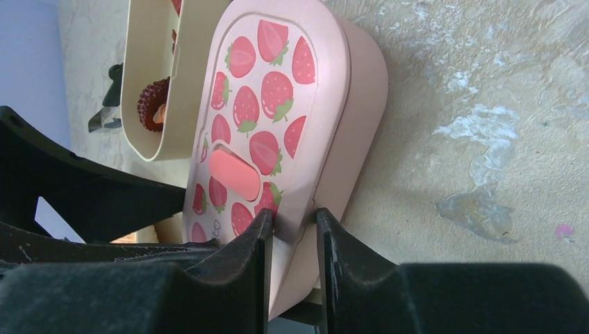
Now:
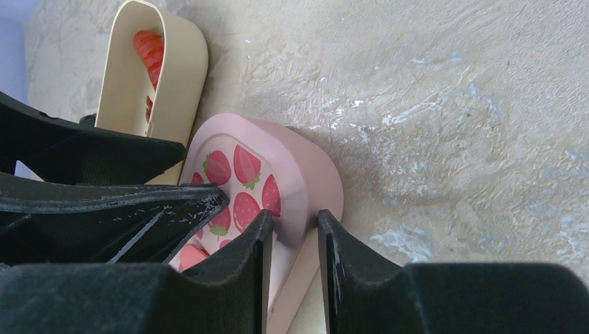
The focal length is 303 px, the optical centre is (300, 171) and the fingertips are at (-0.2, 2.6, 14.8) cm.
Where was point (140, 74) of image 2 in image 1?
[164, 13]
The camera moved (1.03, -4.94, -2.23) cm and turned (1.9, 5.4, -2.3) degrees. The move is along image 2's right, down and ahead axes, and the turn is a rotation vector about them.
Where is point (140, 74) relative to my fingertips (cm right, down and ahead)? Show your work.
In image 1: (164, 13)
Lens distortion: small
Without the rotation = (164, 13) rotated by (-1.9, -5.4, 2.3) degrees = (137, 12)
Shift in y = 12 - 74 = -62 px
Pixels from centre = 12 - 171 = -159 px
Depth = (focal length * move down - pixels from centre * move ahead) / shift = (303 * (-4.94) - (-159) * (-2.23)) / (-62) = (-1496.82 - 354.57) / (-62) = -1851.39 / (-62) = 29.9 cm
Right of the camera: about -15.9 cm
Down from the camera: about -9.7 cm
From the fingertips = (right, down, depth) - fingertips = (-15.9, -9.7, 29.9) - (-0.2, 2.6, 14.8) = (-15.7, -12.3, 15.1) cm
Is that point where the fingertips would close? no
